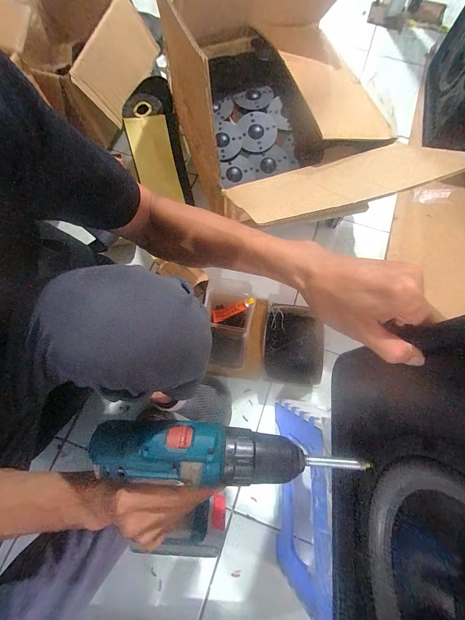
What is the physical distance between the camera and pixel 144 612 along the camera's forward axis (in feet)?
1.627

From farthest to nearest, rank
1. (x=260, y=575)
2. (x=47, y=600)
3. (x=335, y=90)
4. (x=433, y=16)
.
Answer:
(x=433, y=16) → (x=335, y=90) → (x=260, y=575) → (x=47, y=600)

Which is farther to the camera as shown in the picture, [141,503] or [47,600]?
[47,600]

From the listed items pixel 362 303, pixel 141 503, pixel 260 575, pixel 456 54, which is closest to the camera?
pixel 362 303

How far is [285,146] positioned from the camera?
57.8 cm

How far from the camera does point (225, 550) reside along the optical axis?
1.750 ft

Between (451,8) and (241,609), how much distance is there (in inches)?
97.82

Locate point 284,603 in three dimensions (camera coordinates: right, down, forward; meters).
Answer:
(0.099, 0.557, 0.492)

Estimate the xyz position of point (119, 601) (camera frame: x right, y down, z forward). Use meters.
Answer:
(-0.218, 0.561, 0.498)

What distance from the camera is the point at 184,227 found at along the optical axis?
305mm

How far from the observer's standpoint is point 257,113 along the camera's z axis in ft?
1.901

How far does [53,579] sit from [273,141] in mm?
841

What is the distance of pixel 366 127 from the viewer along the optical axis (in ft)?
2.104

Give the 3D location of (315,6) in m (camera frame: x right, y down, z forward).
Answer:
(0.199, -0.730, 0.616)

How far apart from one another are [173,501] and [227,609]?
0.494 meters

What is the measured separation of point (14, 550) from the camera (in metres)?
0.410

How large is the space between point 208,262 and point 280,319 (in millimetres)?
372

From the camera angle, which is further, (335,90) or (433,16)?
(433,16)

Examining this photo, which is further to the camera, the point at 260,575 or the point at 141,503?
the point at 260,575

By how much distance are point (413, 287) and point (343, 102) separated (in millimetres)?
691

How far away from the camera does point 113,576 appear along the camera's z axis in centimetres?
50.4

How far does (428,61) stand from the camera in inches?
37.69
